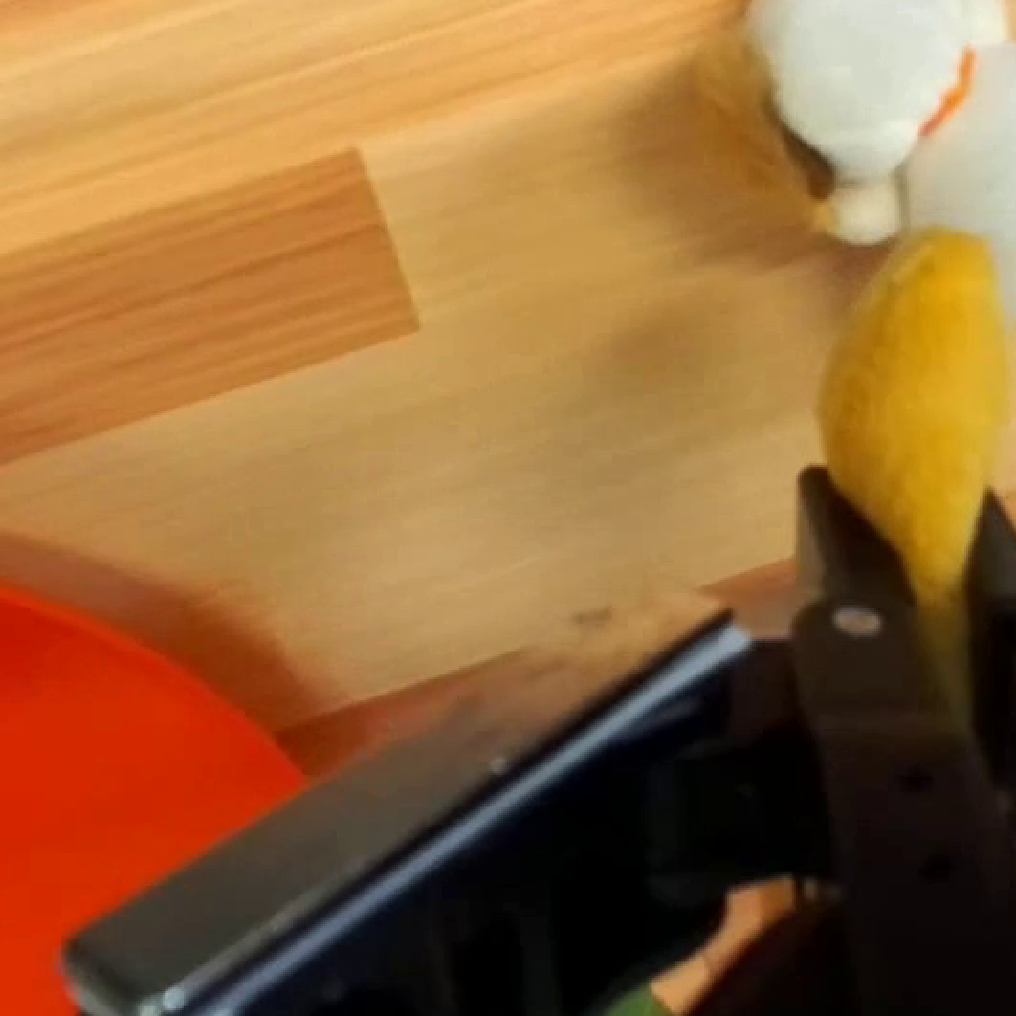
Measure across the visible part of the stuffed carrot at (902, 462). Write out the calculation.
Physical span ≈ 2.0 cm
Edges: (822, 450), (993, 476)
Apparent span = √((993 − 822)² + (476 − 450)²) = 173 px
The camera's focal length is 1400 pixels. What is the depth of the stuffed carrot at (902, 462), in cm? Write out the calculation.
Distance from the camera = focal length × physical span ÷ apparent span = 1400 × 2.0 ÷ 173 = 16.2 cm
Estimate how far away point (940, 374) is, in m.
0.160
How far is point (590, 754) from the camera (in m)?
0.110
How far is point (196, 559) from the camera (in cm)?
23.1
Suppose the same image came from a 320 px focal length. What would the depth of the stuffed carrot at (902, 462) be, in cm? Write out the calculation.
Distance from the camera = focal length × physical span ÷ apparent span = 320 × 2.0 ÷ 173 = 3.7 cm
